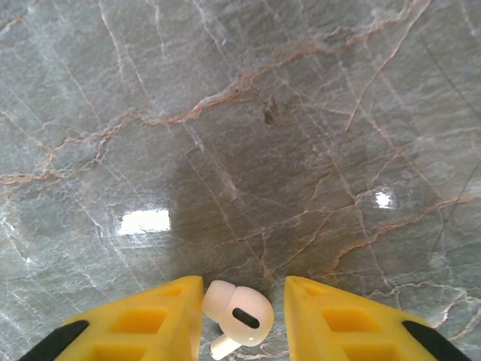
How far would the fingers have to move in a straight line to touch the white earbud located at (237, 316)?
9 mm
